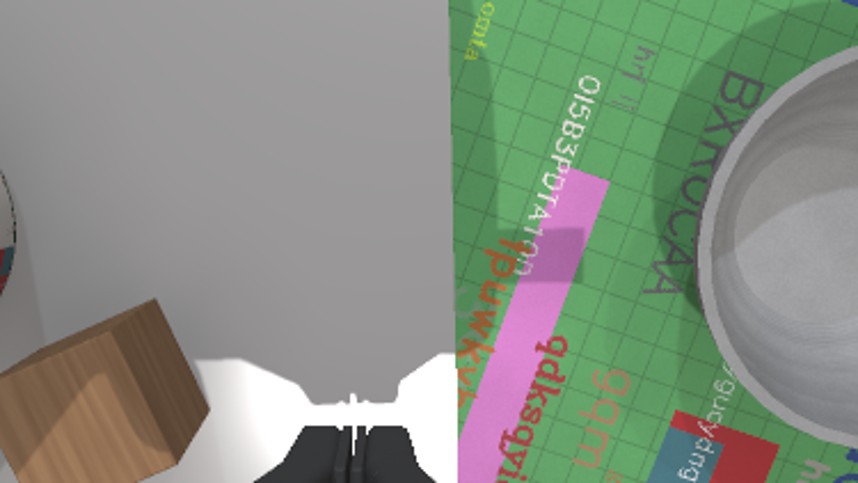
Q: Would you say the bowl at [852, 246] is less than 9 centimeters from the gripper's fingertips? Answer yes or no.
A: no
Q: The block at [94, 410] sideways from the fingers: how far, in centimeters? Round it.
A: left 6 centimeters
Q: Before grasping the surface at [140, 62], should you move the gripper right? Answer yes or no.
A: no
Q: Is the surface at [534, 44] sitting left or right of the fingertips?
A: right
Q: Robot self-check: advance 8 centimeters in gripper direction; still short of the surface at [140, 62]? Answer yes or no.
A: no
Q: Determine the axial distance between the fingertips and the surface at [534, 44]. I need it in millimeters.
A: 42 millimeters
